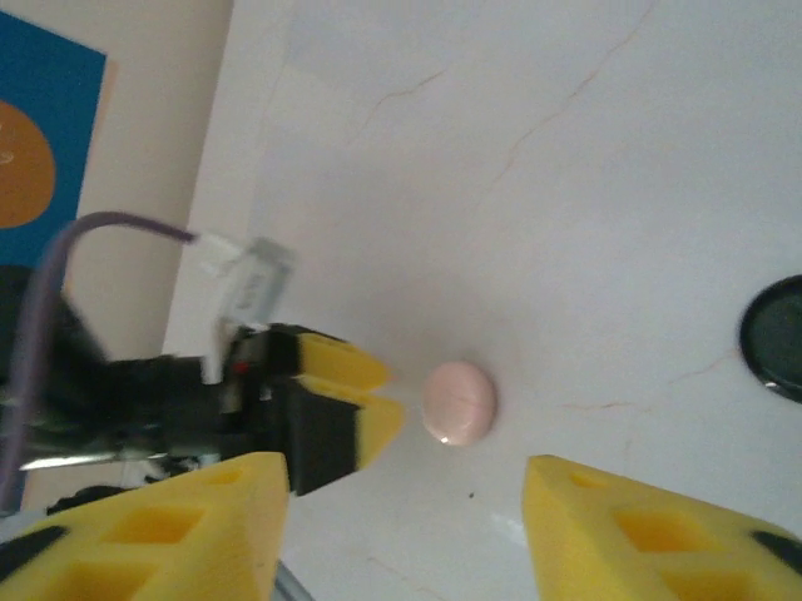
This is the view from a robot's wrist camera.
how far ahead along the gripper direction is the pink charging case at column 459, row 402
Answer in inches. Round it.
The pink charging case at column 459, row 402: 7 in.
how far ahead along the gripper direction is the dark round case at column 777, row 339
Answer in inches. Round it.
The dark round case at column 777, row 339: 3 in.
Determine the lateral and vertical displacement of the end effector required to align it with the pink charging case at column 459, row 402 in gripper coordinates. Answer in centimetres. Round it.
Move 3 cm to the right and 11 cm down.
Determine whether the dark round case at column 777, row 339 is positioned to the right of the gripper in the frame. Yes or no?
Yes.
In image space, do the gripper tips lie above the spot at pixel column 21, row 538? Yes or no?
Yes.
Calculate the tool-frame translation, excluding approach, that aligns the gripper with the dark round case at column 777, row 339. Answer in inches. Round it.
The in-plane displacement from the gripper axis to the dark round case at column 777, row 339 amounts to 5 in to the right and 1 in down.
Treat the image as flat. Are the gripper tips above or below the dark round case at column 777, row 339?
The gripper tips appear below the dark round case at column 777, row 339 in the image.
